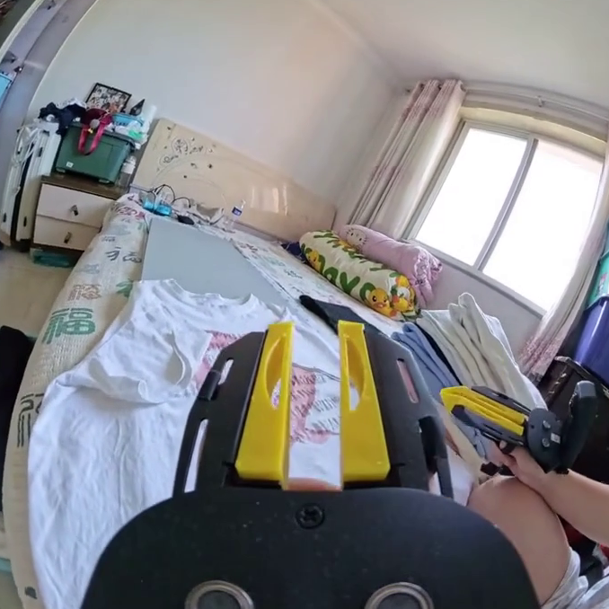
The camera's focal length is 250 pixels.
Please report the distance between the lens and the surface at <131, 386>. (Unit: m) 0.290 m
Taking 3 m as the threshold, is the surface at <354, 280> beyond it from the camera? No
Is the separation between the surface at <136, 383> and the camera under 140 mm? No
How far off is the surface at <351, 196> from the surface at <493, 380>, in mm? 2835 mm
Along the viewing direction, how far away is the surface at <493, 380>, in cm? 52.4 cm
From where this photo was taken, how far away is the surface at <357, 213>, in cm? 279.9 cm
